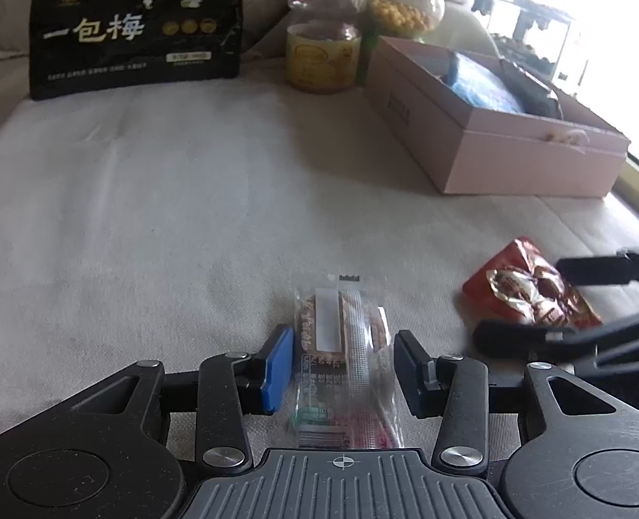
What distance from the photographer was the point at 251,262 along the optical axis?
202mm

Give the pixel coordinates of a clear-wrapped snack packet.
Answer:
(341,351)

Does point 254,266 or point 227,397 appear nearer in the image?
point 227,397

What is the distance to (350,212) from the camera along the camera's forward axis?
0.805 ft

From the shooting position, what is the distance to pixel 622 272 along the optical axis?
187 millimetres

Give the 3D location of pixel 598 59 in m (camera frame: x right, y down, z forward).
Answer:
(1.700, -1.218, 1.799)

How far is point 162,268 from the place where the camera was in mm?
190

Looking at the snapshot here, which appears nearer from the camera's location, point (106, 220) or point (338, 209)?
point (106, 220)

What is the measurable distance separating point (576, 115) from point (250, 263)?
362 mm

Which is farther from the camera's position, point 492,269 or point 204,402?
point 492,269

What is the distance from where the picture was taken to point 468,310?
19.7 cm

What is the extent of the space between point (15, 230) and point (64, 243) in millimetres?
43

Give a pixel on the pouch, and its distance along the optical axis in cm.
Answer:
(529, 291), 18.8 cm

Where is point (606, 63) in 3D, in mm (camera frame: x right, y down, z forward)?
(1751, -1192, 1783)

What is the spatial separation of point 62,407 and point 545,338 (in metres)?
0.161

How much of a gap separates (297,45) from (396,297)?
300 mm

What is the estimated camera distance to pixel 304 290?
193 mm

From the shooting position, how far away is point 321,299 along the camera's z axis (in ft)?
0.546

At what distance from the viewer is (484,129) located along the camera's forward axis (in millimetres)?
242
